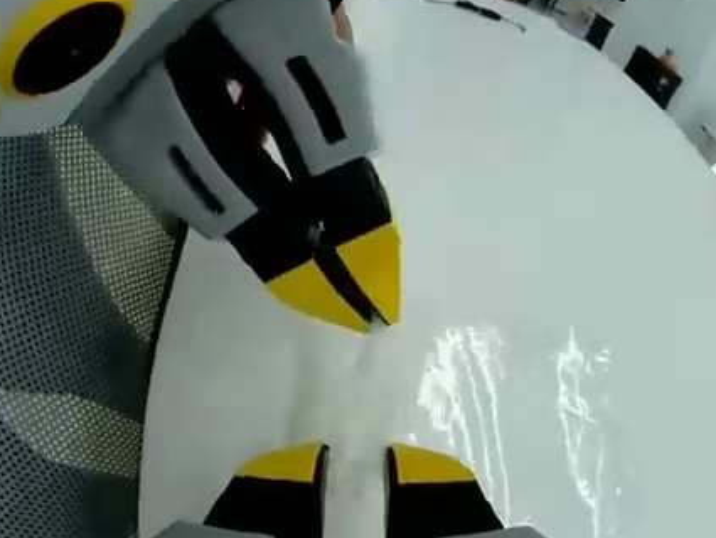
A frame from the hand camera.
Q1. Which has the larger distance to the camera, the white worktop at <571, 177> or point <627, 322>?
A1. white worktop at <571, 177>

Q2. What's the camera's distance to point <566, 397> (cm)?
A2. 18.4

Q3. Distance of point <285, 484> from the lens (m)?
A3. 0.075

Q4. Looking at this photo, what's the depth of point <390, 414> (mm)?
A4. 166

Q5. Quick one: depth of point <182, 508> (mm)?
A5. 120

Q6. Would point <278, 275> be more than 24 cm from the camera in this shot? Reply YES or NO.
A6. NO.

